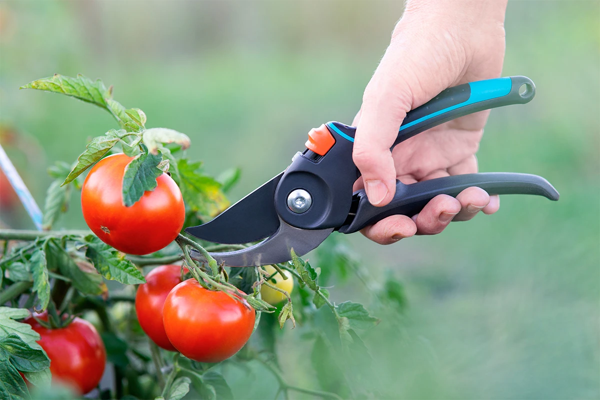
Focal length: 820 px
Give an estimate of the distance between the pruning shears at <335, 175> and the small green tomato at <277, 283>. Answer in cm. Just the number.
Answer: 7
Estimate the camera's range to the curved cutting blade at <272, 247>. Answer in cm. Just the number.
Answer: 46
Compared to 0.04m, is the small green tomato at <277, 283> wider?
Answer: No
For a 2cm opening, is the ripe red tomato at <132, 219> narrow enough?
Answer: No
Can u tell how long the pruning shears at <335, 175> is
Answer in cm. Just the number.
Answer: 22
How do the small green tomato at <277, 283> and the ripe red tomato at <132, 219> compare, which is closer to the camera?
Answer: ripe red tomato
